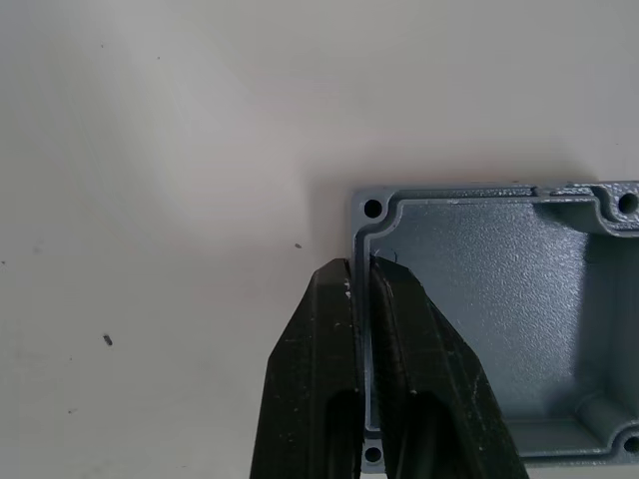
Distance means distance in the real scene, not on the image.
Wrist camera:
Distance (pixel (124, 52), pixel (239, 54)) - 28 mm
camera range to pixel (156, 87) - 97 mm
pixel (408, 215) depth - 97 mm
